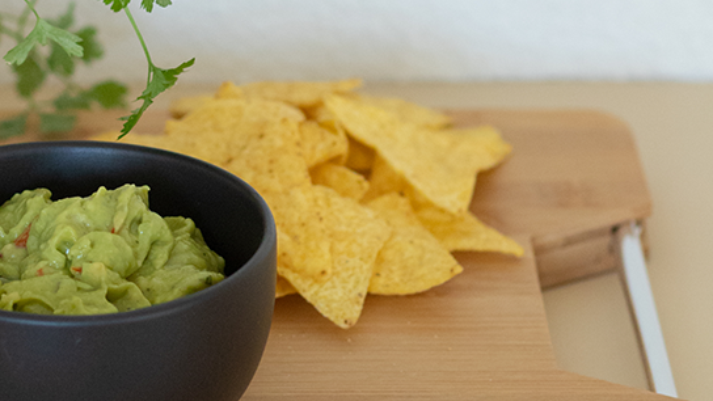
> What would the yellow corn chip at x=425, y=151 measure tip to tip? (in millimetres) Reply in plain English.
Physically, the yellow corn chip at x=425, y=151 is about 80 mm in length.
